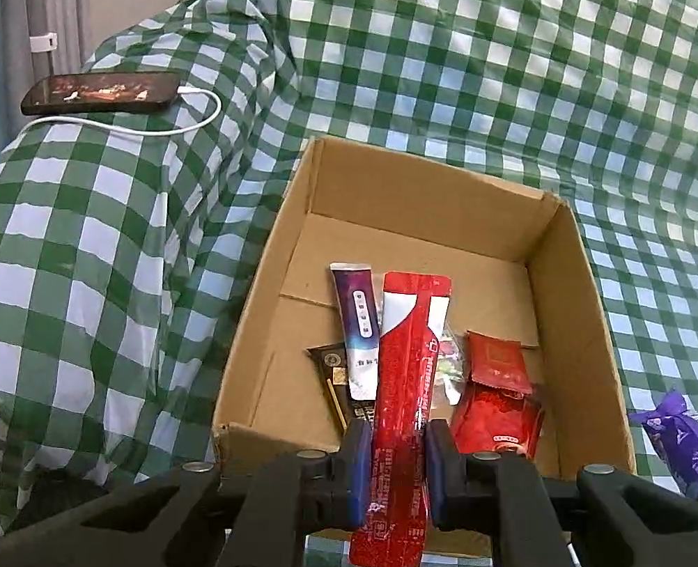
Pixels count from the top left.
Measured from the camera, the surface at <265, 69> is 26.7 inches away.
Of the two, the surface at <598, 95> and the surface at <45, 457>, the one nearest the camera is the surface at <45, 457>.
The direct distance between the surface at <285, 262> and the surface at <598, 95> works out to 22.5 inches.
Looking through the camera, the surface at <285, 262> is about 19.8 inches away.
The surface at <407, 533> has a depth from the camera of 5.7 inches.
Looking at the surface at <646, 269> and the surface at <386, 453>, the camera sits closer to the surface at <386, 453>.
